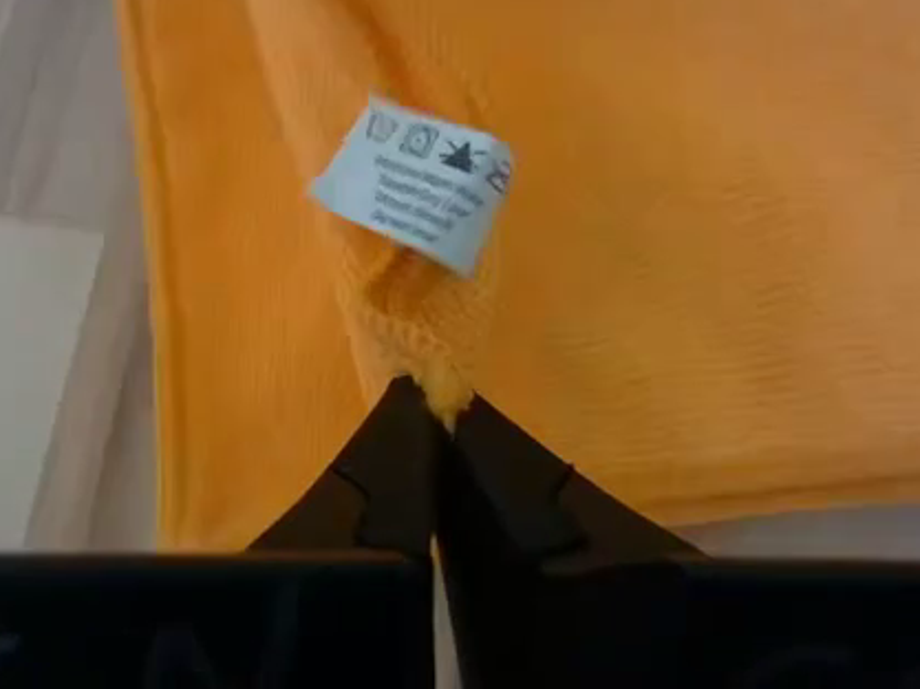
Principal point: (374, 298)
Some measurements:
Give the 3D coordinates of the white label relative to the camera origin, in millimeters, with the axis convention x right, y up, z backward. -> (6, 18, -112)
